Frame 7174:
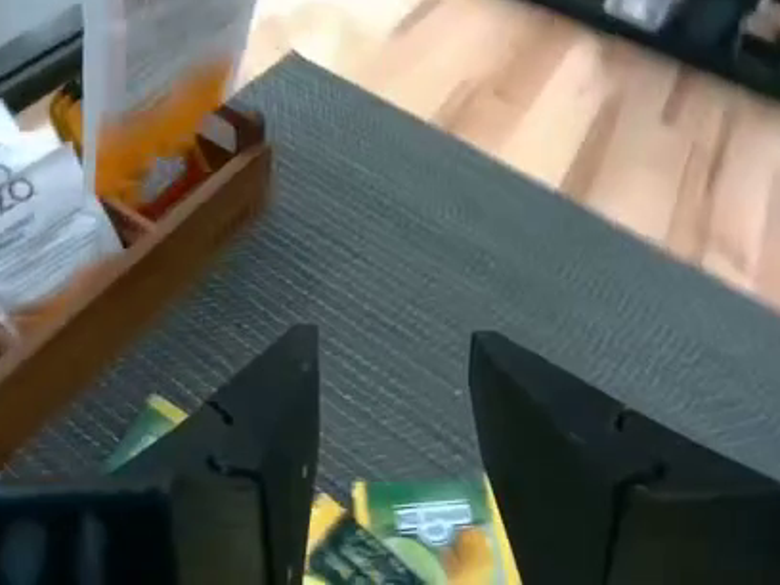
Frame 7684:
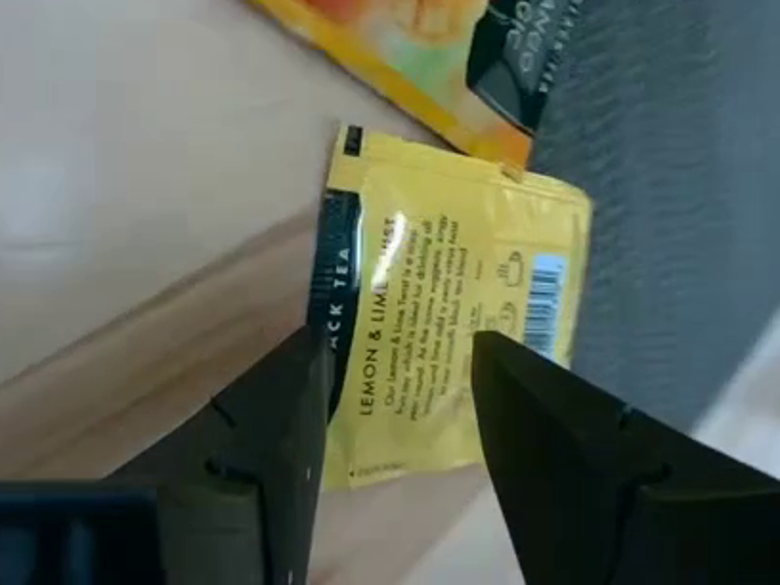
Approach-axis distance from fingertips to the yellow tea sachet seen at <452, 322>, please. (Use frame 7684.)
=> Estimated 1.4 cm.
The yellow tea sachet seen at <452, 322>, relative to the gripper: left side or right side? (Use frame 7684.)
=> For the yellow tea sachet seen at <452, 322>, it's right.
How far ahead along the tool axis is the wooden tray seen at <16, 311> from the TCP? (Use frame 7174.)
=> Estimated 14.1 cm.
